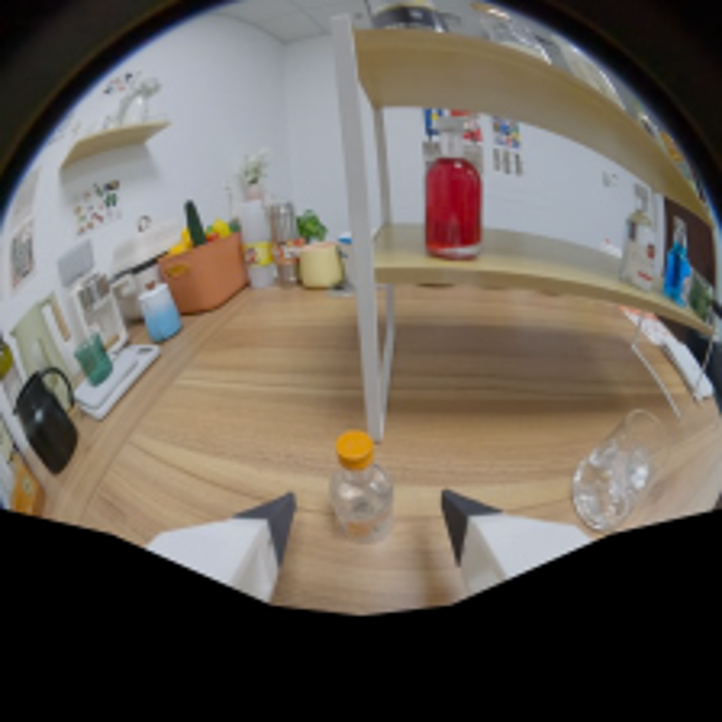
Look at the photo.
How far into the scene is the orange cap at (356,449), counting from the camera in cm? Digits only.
13.0
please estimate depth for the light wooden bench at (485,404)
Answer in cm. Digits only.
27.7
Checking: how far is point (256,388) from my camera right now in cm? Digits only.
32.8
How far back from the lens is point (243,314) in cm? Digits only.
52.2
